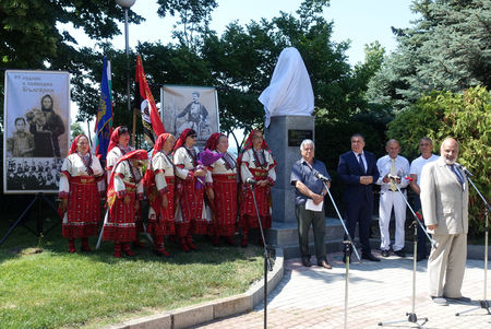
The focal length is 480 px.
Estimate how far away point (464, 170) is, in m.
5.93
